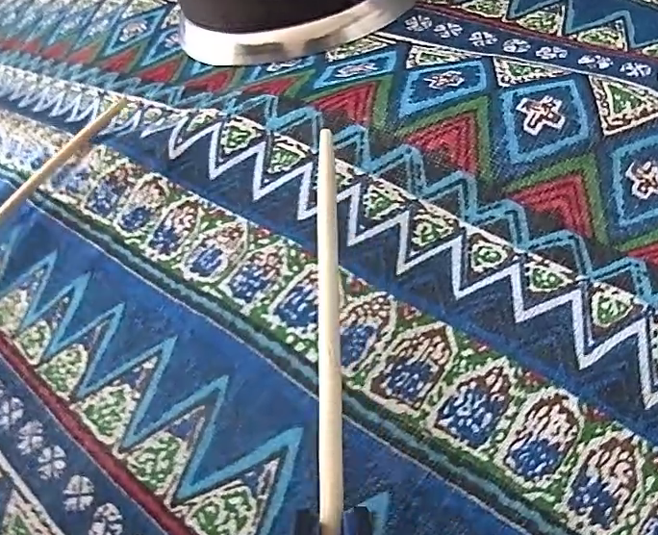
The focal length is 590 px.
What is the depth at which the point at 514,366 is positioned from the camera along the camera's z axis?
13.5 cm

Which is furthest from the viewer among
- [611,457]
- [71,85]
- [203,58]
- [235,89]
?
[71,85]

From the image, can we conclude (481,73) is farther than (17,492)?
Yes

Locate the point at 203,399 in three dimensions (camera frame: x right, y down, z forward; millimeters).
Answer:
(-33, 34, 151)

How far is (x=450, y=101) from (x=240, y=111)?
0.249 feet

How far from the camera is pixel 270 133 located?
0.661ft

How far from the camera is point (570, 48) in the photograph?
0.194 m

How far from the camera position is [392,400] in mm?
138

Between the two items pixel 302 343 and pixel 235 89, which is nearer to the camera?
pixel 302 343

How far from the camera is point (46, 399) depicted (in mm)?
165

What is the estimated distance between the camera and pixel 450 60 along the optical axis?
0.203m

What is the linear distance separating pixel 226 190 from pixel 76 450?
94 millimetres

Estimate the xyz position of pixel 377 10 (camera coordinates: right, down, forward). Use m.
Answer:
(0.020, -0.107, 0.227)

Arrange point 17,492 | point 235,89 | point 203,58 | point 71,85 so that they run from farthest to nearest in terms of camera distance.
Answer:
1. point 71,85
2. point 203,58
3. point 235,89
4. point 17,492

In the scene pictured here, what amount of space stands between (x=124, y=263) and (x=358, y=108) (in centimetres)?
9.3

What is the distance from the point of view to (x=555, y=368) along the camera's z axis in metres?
0.131

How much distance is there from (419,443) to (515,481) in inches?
0.94

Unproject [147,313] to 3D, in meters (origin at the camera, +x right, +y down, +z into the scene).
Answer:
(-0.054, 0.013, 0.173)

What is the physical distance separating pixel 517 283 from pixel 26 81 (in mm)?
290

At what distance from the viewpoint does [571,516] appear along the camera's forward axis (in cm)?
11.2

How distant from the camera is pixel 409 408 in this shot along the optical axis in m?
0.135

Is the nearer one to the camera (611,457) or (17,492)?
(611,457)

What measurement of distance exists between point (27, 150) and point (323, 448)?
209 mm
